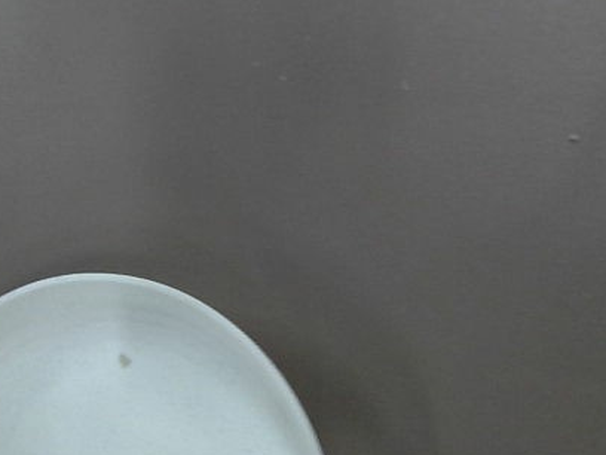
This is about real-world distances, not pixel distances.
[request] Tell me how far it is between the point at x=400, y=418 and the point at x=479, y=179. Reply in plain English.
[reply] Straight-line distance, the point at x=400, y=418 to the point at x=479, y=179: 9.6cm.
[request] Estimate, in the real 3D scene, the distance from the point at x=502, y=287 to the point at x=577, y=448. Reply in plain English.
[reply] Measured in 3D, the distance from the point at x=502, y=287 to the point at x=577, y=448 is 6.1cm.
[request] Please tell me the depth of the point at x=502, y=287 as seen from the camera. Reply in plain English.
[reply] The distance from the camera to the point at x=502, y=287 is 25.4cm.
